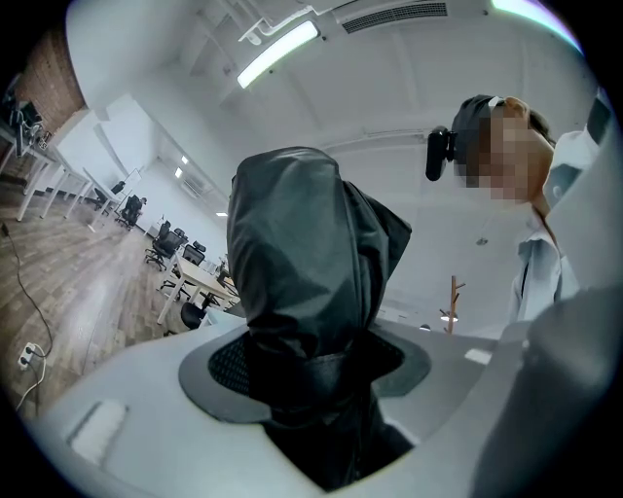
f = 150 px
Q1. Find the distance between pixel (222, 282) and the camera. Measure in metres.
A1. 2.67 metres.

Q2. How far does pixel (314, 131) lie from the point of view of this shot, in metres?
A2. 2.08 metres.

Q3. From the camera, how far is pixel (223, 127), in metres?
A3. 2.11 metres.

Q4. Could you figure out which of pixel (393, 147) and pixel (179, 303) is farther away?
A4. Pixel (179, 303).

